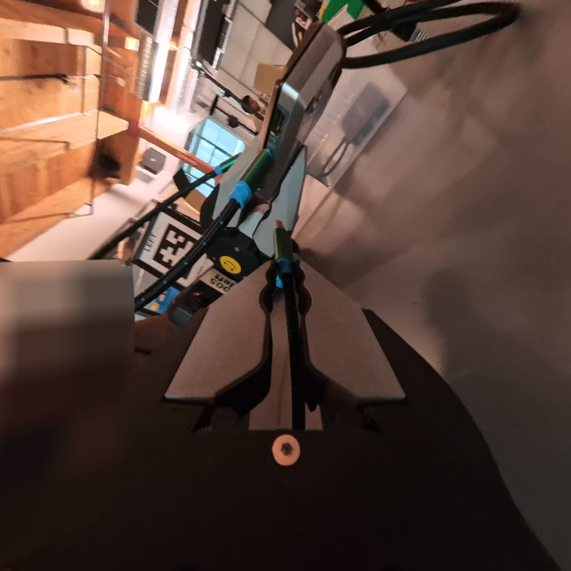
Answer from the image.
Distance between the surface at (40, 239) and the surface at (23, 108) please
The distance is about 1.68 meters.
How far back from the lens is the surface at (40, 239)?
Close to 3.57 meters.
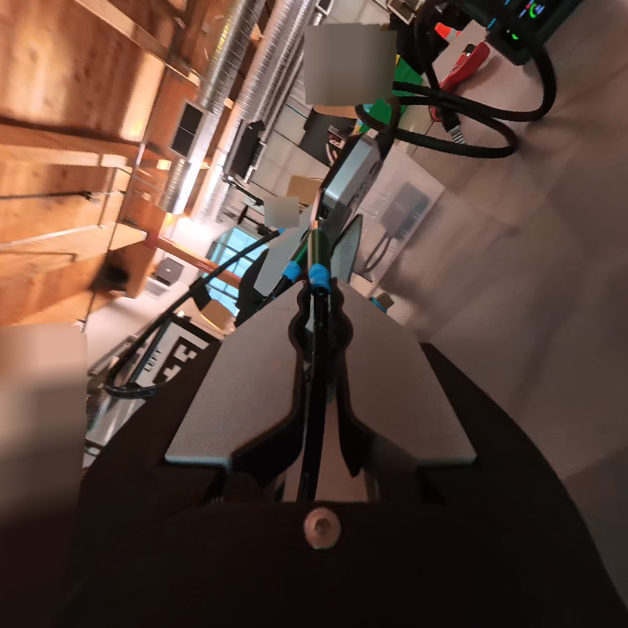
Distance between the surface at (547, 333) and the surface at (45, 252) please
The distance is about 4.72 meters.
How far back from the lens is the surface at (459, 48)?
Close to 0.70 meters.
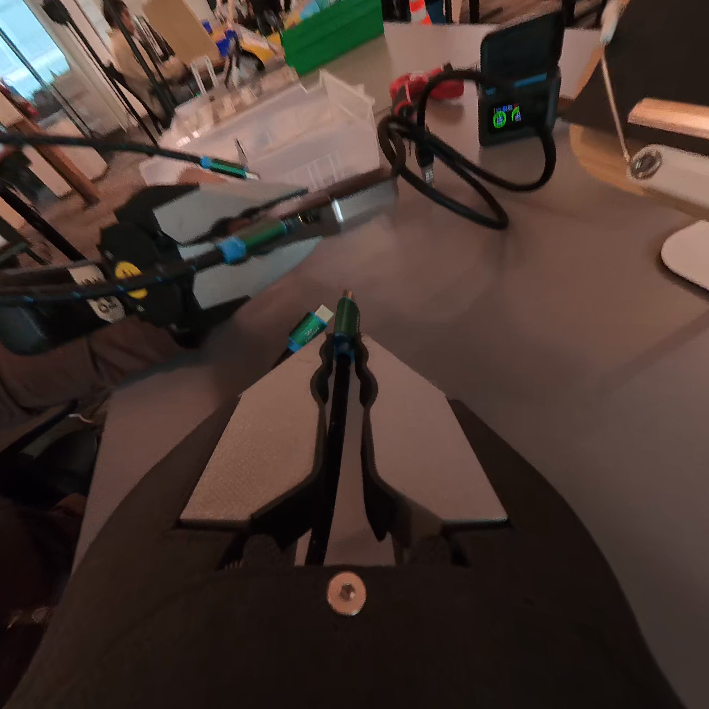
Distance between the surface at (545, 222) and the surface at (226, 484) please
The distance is about 0.32 meters.
How far back from the lens is the surface at (226, 484)?
Close to 0.07 meters.
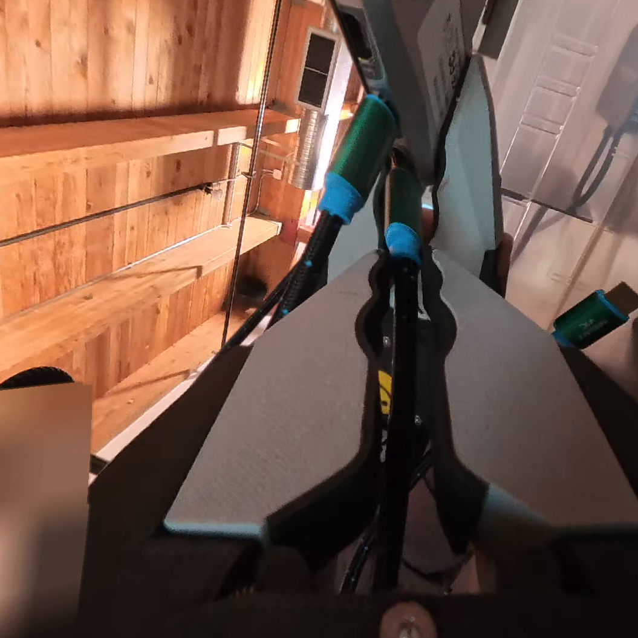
Distance between the surface at (454, 452) and the surface at (594, 48) please
The distance is about 0.29 meters.
How far back from the lens is the surface at (13, 260)?
Close to 3.42 meters.
